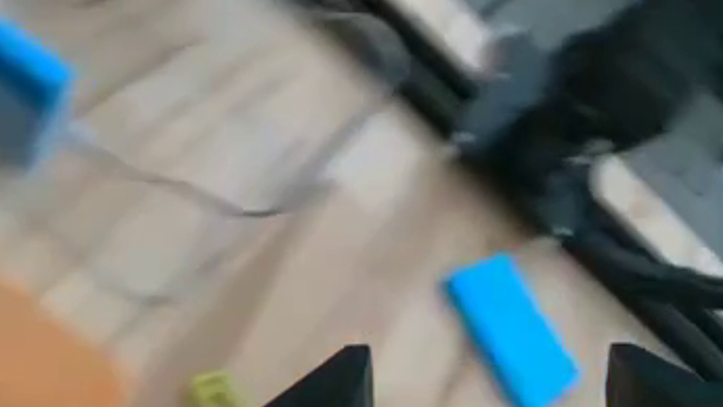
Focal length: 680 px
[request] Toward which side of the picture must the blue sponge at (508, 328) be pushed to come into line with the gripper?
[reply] Left
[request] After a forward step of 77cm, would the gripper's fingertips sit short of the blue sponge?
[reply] Nope
